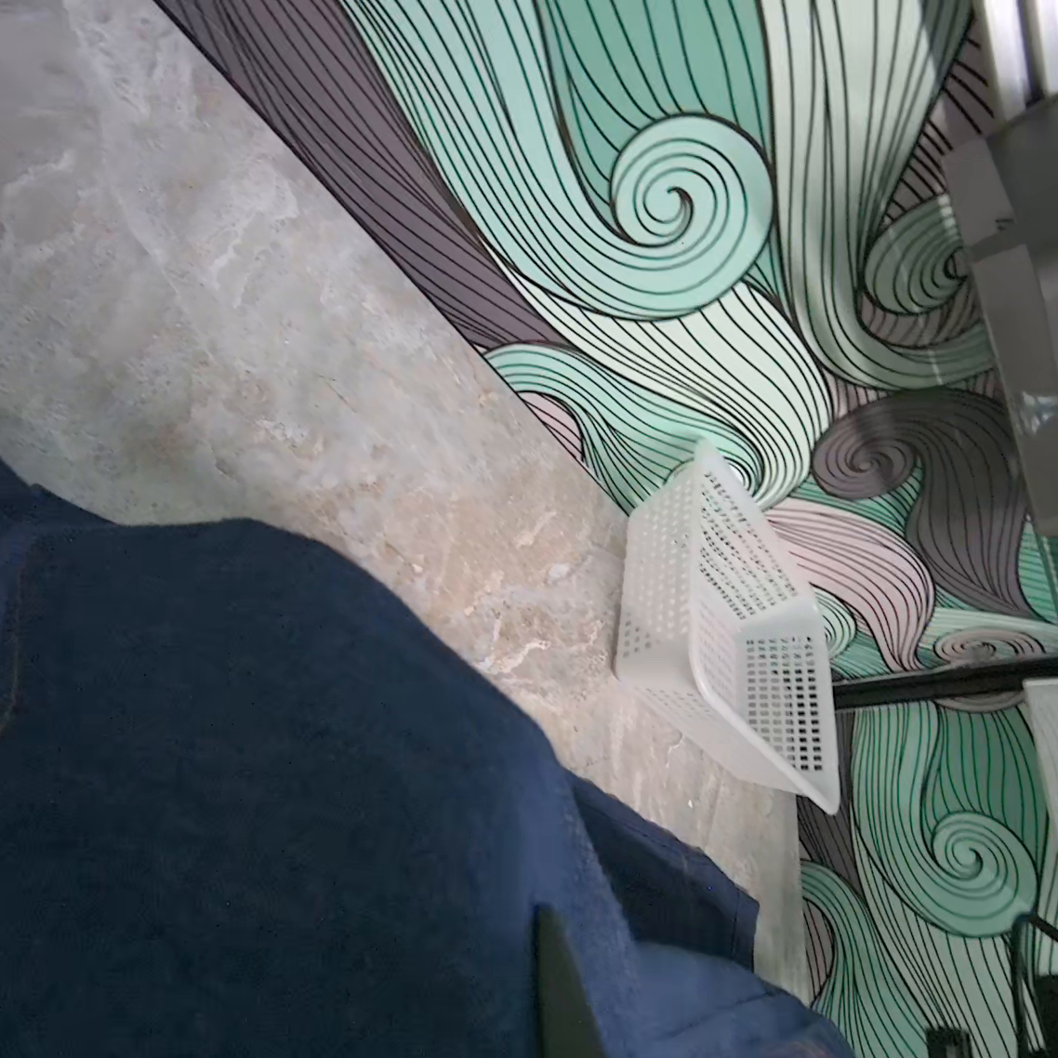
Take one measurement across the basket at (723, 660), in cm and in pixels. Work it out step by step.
Actual span ≈ 38.1 cm
Edges: (634, 511), (834, 811)
Span in the image = √((834 - 634)² + (811 - 511)²) = 361 px
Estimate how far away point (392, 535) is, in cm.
42.5
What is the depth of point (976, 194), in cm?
34.2
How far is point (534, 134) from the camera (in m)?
0.439
